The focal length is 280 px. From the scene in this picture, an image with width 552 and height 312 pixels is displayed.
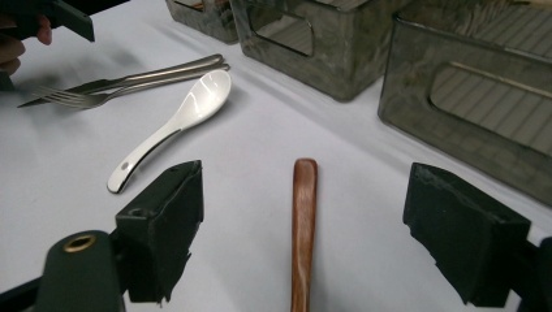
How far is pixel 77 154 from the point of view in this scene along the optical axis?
243 millimetres

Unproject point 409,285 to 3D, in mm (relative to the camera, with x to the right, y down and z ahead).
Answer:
(66, 63, 137)

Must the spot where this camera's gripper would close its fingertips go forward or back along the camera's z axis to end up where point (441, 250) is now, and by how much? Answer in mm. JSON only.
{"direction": "back", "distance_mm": 34}

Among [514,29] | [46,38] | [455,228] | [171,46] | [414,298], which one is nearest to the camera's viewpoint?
[455,228]

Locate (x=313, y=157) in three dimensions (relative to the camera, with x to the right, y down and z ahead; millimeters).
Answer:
(27, 1, 200)

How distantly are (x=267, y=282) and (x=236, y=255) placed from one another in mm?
24

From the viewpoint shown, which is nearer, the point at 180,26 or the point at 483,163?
the point at 483,163

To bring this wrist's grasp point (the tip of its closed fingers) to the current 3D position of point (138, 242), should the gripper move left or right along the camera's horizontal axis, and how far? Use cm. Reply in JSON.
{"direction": "left", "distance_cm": 4.0}

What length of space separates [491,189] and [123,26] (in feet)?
1.615

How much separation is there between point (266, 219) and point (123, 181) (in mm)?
111

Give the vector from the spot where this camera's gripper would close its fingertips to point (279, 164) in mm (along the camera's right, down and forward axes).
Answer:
(-6, -3, 88)

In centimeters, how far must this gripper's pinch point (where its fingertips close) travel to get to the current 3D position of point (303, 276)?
5.9

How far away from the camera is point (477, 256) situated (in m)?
0.066

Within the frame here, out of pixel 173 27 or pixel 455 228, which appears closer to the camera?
pixel 455 228

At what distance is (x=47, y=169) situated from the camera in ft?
0.774

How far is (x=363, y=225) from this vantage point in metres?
0.161

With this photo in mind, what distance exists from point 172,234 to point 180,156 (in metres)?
0.158

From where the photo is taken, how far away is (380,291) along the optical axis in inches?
5.41

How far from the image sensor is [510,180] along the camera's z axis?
16.2 centimetres

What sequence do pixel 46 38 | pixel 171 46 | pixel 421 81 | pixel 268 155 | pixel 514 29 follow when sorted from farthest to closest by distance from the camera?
pixel 171 46, pixel 46 38, pixel 514 29, pixel 268 155, pixel 421 81

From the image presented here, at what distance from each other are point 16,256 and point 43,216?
0.096 ft

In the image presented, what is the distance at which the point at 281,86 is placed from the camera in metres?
0.262

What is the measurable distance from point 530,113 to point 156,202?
9.87 inches

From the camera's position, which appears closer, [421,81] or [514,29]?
[421,81]

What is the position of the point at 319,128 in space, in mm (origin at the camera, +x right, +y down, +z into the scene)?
(34, -23, 219)

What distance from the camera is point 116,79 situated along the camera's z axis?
311mm

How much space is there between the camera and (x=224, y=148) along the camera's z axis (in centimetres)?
21.9
